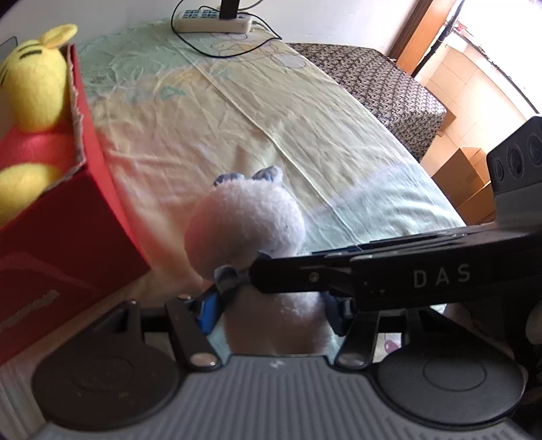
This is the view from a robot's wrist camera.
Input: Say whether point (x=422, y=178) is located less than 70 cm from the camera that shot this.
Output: Yes.
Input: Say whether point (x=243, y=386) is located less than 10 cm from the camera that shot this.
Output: Yes.
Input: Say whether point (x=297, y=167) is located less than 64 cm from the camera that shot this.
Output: Yes.
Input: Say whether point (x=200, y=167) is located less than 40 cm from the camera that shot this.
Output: Yes.
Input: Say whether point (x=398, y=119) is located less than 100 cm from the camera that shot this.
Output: Yes.
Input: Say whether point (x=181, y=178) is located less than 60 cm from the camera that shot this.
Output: Yes.
